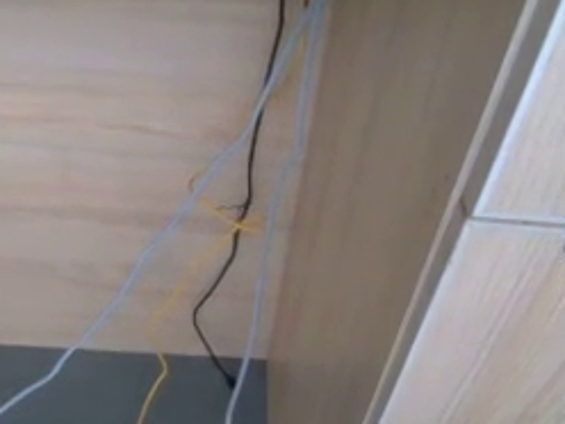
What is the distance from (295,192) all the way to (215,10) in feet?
0.835

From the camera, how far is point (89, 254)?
1.046 meters

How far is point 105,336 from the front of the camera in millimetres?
1169

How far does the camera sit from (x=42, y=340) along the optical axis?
1.175 metres

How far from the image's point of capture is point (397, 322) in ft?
1.509

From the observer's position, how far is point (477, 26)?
14.47 inches

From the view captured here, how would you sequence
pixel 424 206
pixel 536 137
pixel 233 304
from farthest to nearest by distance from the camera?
1. pixel 233 304
2. pixel 424 206
3. pixel 536 137

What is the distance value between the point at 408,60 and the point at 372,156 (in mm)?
92

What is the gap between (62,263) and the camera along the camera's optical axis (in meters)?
1.060

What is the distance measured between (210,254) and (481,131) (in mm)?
720

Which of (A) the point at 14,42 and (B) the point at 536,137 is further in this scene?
(A) the point at 14,42

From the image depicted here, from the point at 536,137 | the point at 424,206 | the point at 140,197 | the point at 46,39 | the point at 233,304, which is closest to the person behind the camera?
the point at 536,137

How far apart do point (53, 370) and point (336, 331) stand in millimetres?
655

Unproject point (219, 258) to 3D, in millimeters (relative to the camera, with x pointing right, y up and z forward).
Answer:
(-87, -69, 1051)

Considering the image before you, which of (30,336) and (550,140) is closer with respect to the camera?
(550,140)

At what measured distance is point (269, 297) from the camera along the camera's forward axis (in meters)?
1.086

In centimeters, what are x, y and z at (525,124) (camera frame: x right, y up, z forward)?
(10.7, 3.8, 34.4)

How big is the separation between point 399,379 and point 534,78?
21.4 cm

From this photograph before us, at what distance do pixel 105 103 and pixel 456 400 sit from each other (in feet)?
1.855

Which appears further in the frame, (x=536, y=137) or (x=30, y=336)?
(x=30, y=336)

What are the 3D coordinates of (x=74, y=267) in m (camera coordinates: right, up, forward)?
(-0.299, -0.083, 1.064)

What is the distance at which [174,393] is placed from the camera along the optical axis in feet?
3.725

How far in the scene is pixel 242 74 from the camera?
2.793 ft
